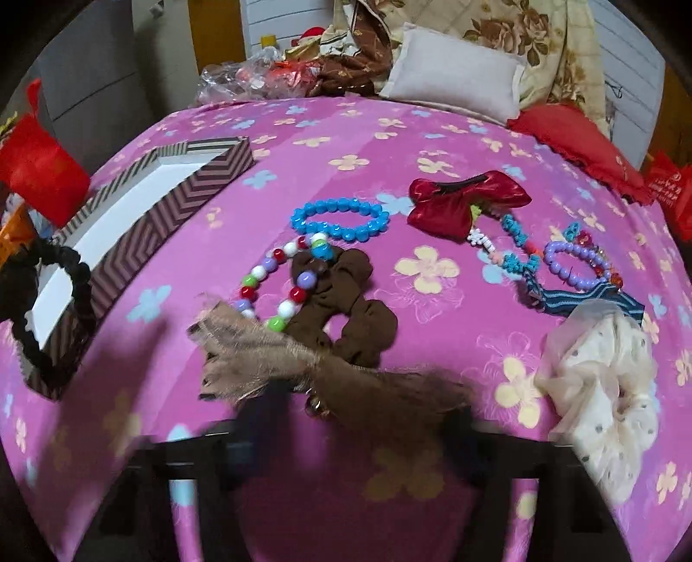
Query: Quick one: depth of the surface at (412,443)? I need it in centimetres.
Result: 10.9 centimetres
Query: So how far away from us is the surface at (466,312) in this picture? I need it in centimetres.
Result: 14.8 centimetres
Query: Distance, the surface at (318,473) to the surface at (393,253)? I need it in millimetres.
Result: 139 millimetres
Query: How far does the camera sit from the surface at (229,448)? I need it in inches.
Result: 2.5 inches
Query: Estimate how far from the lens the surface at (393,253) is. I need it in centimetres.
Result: 17.6 centimetres
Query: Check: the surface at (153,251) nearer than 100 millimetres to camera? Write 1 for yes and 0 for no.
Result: 0
